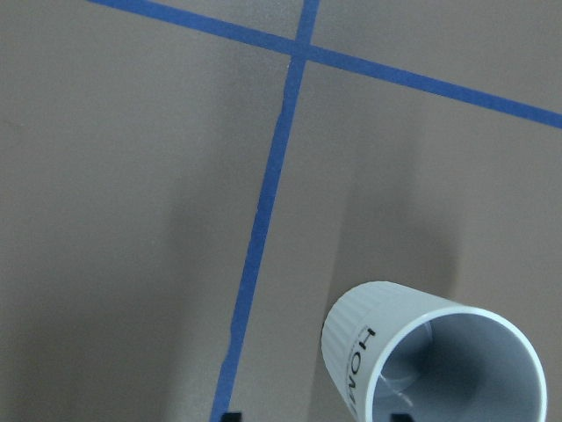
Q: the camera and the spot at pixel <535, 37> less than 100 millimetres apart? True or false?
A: False.
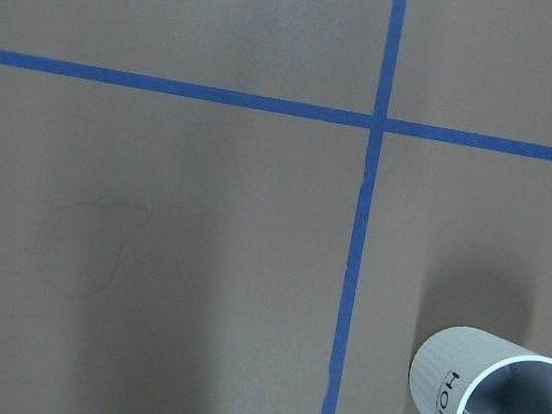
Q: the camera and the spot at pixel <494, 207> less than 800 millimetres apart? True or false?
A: True.
